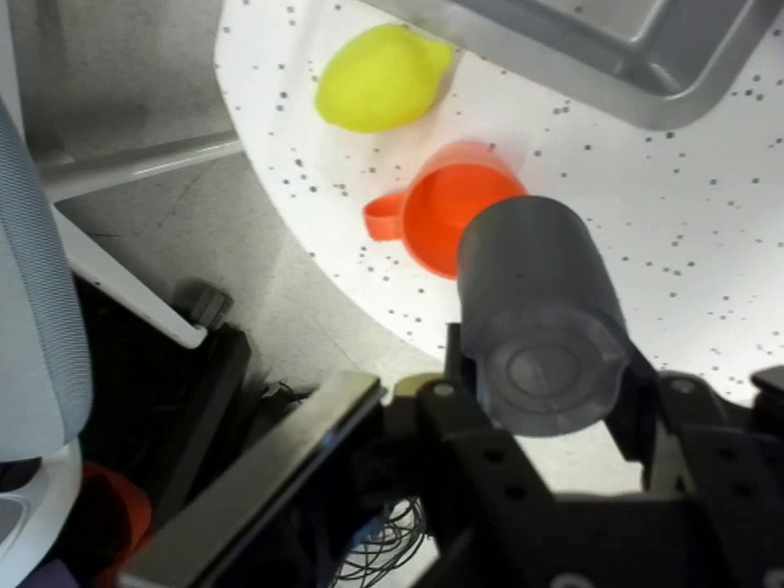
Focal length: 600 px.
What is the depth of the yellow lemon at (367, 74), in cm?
23.8
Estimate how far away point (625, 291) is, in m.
0.313
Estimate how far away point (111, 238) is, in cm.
94.3
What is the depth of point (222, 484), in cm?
9.4
